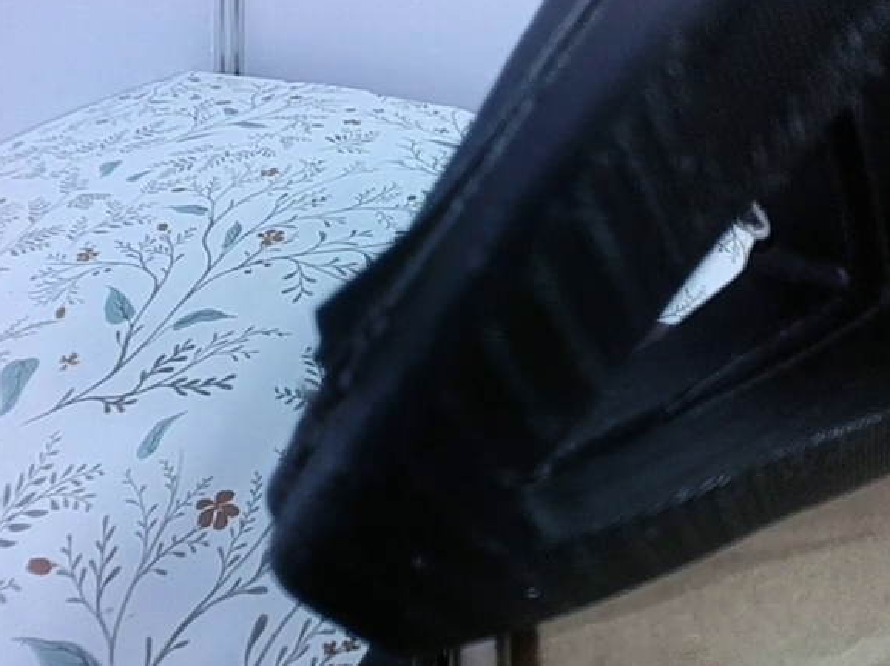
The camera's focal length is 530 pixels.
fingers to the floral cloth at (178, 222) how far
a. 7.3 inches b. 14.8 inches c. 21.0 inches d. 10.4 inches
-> d. 10.4 inches
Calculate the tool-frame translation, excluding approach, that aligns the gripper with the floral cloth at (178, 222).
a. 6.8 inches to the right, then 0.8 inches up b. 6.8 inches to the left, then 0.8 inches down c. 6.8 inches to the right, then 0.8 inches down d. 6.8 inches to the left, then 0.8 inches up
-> d. 6.8 inches to the left, then 0.8 inches up
